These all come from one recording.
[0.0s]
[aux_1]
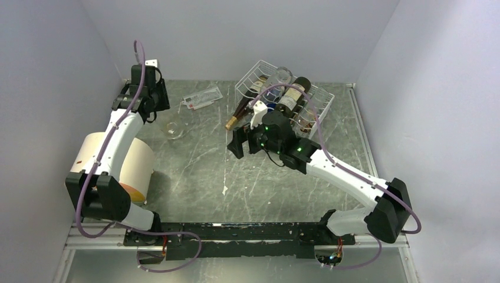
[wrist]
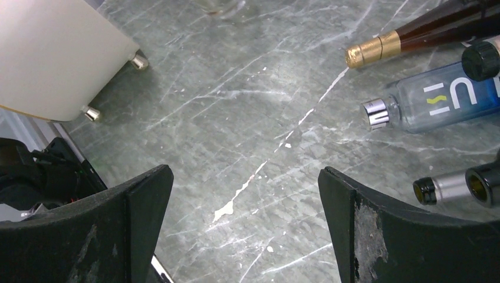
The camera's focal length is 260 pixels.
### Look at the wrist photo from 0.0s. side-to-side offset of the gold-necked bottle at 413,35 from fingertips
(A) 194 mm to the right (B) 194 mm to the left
(A)

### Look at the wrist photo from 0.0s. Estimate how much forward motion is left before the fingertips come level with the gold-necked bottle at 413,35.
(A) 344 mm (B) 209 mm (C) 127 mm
(B)

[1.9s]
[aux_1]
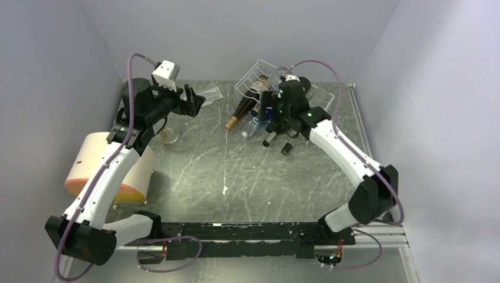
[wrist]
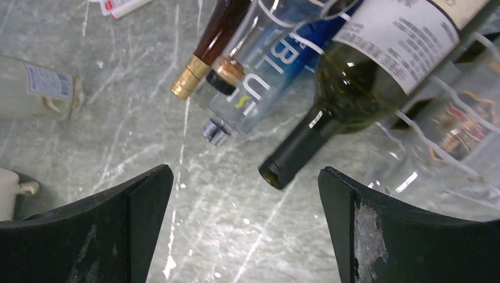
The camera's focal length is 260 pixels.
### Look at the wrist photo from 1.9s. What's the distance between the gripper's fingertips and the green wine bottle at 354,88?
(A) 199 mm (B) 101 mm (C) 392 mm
(B)

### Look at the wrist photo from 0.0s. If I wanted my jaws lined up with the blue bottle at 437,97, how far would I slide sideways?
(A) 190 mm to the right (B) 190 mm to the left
(A)

